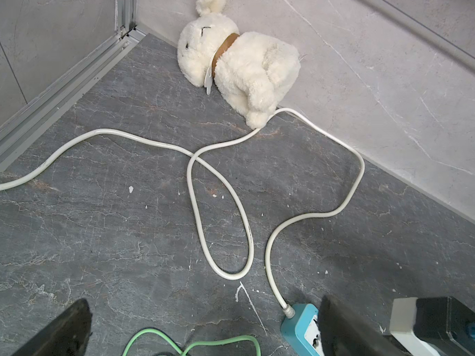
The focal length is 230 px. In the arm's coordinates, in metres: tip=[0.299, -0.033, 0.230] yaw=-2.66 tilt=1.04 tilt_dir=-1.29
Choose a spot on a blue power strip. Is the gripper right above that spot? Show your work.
Blue power strip: at (301, 333)
Going straight down, the gripper lands at: (147, 323)
Offset right in the picture ≈ 0.188 m
Offset up in the picture ≈ -0.010 m
Picture right, in the arm's axes = (cos(yaw), sin(yaw)) = (cos(-2.66), sin(-2.66)) = (-0.886, -0.463)
Picture up, in the arm's axes = (-sin(yaw), cos(yaw)) = (0.463, -0.886)
Move = offset right · picture right + offset up · picture up = 0.188 · (-0.886, -0.463) + (-0.010) · (0.463, -0.886) = (-0.171, -0.078) m
New position = tip + move = (0.299, -0.033) + (-0.171, -0.078) = (0.128, -0.111) m
Distance to move = √((-0.171)² + (-0.078)²) = 0.188 m
Lined up (within 0.02 m)? 0.188 ≥ 0.02, so no
